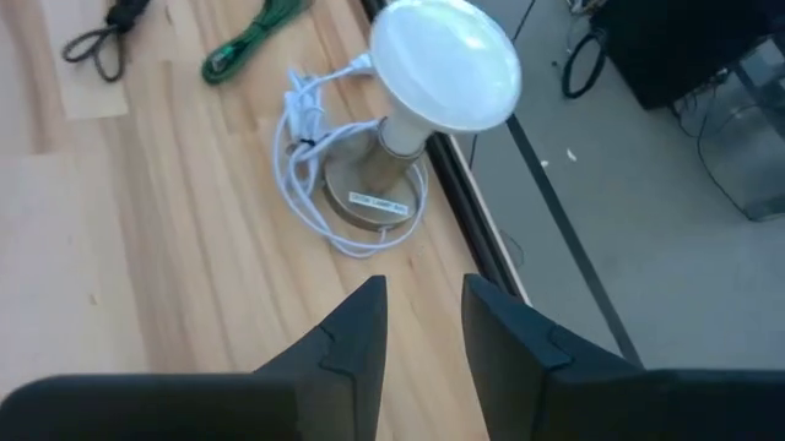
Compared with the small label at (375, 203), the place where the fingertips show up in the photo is lower.
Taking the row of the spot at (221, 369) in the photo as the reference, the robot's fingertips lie above it.
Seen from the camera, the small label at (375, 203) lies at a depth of 14 inches.
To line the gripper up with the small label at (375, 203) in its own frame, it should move 1 inch left and 2 inches down.
